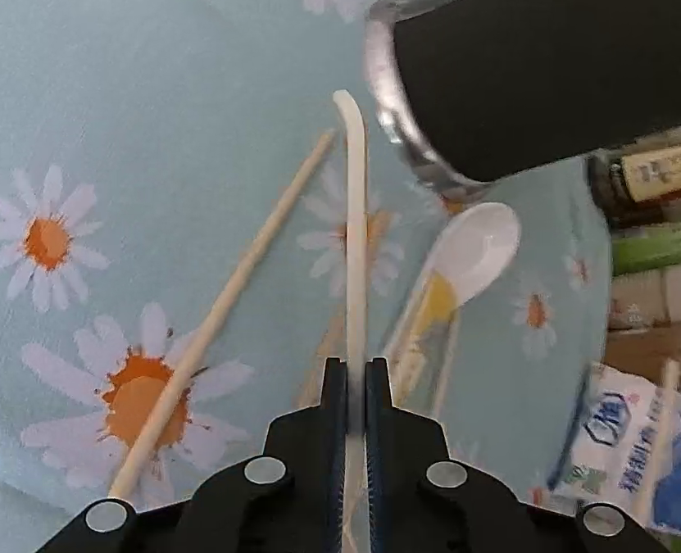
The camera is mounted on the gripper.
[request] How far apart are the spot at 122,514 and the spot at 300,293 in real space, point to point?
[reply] Around 0.11 m.
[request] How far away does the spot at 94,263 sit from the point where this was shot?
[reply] Roughly 0.13 m.
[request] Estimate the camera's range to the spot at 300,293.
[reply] Roughly 0.17 m.
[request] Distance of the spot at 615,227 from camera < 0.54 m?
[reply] yes
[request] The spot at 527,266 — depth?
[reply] That's 0.30 m.
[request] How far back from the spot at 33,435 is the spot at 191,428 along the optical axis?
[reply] Roughly 0.03 m.
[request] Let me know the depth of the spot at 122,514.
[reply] Roughly 0.07 m.
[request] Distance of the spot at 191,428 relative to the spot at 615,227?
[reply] 0.42 m
